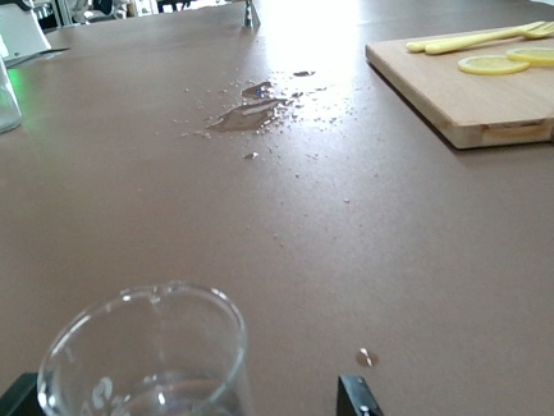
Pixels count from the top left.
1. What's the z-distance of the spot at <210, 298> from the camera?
Roughly 218 millimetres.
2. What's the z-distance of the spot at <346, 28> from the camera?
Roughly 859 millimetres.
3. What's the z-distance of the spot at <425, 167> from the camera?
Roughly 332 millimetres.
